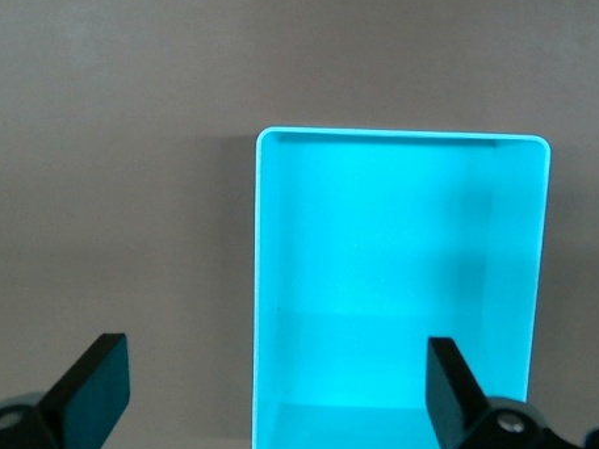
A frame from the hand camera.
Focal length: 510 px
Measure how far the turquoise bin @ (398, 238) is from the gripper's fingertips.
around 14.8 in
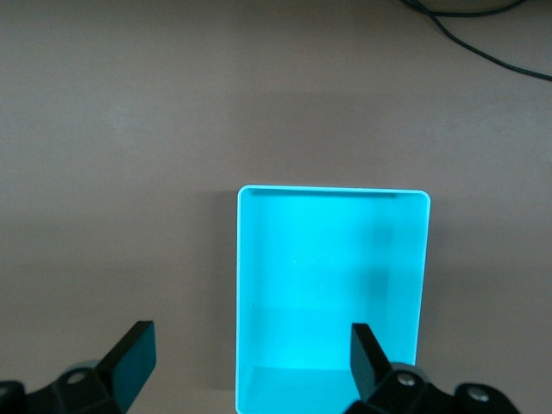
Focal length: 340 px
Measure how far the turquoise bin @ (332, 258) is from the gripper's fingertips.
around 14.8 in
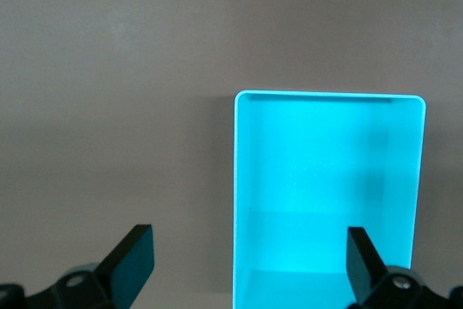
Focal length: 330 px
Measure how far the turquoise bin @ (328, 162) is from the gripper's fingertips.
around 14.7 in
